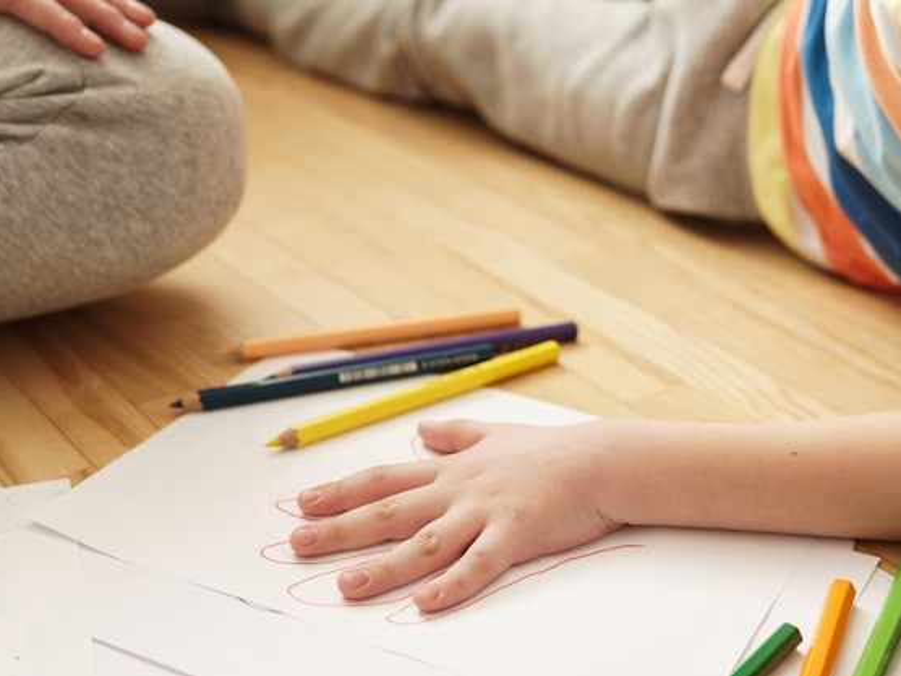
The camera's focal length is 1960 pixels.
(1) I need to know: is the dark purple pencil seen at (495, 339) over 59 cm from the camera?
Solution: yes
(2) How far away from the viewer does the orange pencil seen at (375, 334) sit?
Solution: Maybe 99.8 cm.
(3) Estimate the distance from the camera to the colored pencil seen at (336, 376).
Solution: 94.2 cm or so.
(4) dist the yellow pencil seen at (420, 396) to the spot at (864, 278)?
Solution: Around 28.9 cm, point to point.
